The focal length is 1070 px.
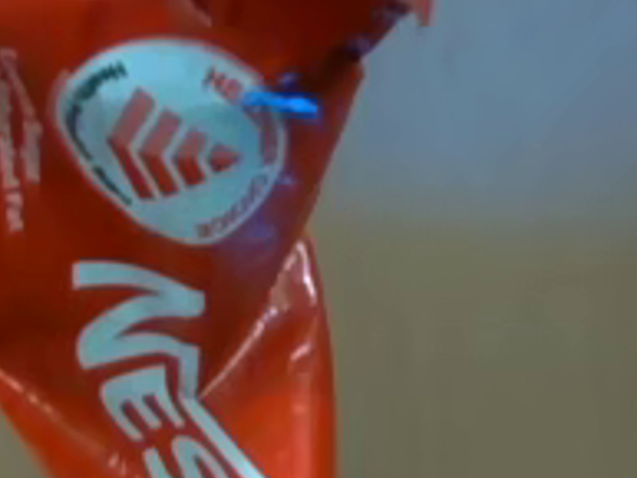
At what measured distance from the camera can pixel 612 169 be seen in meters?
0.159

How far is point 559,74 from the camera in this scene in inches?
5.96

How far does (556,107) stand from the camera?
0.507 feet

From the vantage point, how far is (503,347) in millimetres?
191

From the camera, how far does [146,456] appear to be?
3.04 inches

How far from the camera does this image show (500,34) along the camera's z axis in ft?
0.490

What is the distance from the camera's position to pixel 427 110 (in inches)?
6.31

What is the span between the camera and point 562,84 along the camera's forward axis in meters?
0.152

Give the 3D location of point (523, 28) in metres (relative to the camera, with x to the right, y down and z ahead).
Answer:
(0.027, -0.028, 0.148)

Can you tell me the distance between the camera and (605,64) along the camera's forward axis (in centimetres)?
14.8

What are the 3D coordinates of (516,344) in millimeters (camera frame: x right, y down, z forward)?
(35, 19, 190)

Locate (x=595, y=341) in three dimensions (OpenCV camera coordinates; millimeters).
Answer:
(47, 18, 184)
